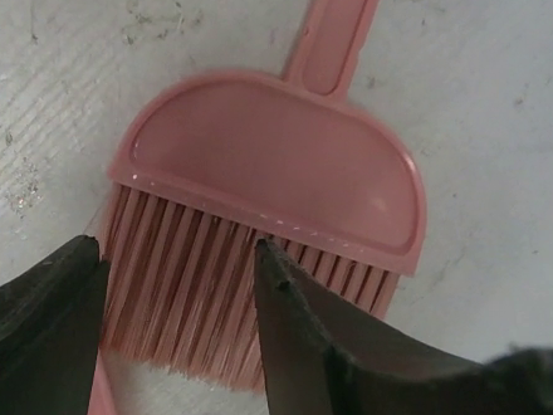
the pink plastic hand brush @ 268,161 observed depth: 20.2 centimeters.
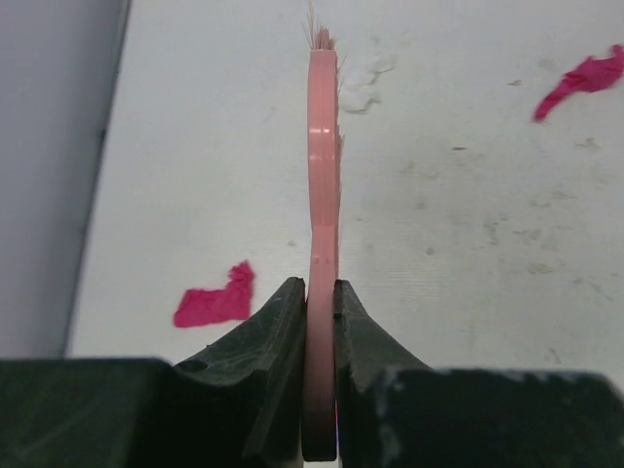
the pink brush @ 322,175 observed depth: 14.6 centimeters.
